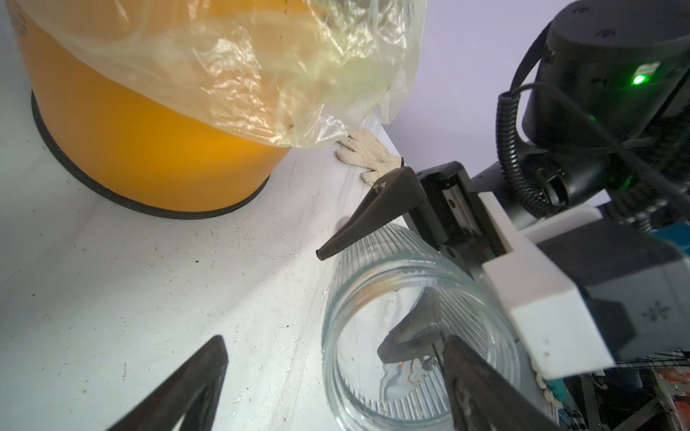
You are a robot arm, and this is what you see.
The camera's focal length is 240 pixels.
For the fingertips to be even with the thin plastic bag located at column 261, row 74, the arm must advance 5 cm.
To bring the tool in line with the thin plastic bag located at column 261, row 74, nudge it left.
